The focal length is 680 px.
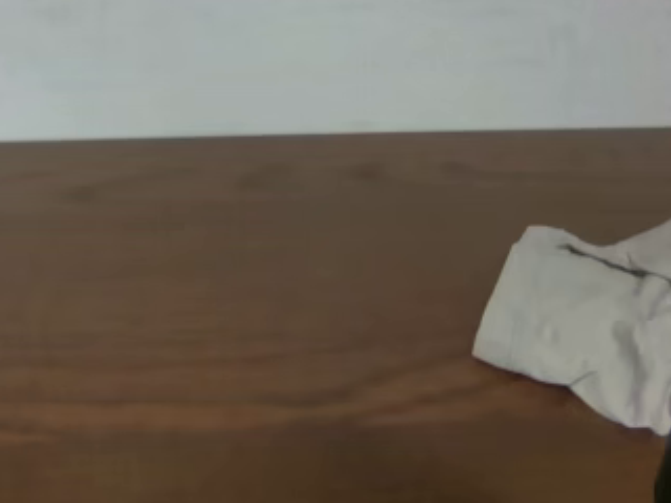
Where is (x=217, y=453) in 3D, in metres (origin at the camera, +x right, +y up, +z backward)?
(-0.053, -0.091, -0.308)

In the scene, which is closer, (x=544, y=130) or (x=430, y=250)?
(x=430, y=250)

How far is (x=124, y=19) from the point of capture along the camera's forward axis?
0.55 m

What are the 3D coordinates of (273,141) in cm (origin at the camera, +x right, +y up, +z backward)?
(-5.5, 9.8, -60.0)

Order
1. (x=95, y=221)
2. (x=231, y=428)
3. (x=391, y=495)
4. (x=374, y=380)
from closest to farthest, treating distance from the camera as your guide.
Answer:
1. (x=391, y=495)
2. (x=231, y=428)
3. (x=374, y=380)
4. (x=95, y=221)

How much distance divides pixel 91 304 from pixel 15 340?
46 millimetres

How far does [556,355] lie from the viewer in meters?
0.35

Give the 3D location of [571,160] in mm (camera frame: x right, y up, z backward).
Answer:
(199, 77, -575)

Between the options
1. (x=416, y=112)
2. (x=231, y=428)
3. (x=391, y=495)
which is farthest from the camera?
(x=416, y=112)

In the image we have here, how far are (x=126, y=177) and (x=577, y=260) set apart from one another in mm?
341

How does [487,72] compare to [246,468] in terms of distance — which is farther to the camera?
[487,72]

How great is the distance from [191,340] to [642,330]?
23.9 centimetres

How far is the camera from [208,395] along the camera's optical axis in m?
0.34

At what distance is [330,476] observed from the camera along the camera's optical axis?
29.8 cm

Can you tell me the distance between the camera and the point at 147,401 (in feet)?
1.09

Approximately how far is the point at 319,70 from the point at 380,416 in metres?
0.35

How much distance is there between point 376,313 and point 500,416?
0.313ft

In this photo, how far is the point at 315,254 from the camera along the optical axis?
0.45 m

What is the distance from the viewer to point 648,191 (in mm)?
528

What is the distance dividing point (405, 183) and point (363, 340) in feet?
0.64

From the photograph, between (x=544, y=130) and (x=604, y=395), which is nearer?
(x=604, y=395)

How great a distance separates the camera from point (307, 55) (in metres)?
0.58

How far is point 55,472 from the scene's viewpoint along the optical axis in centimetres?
29.6
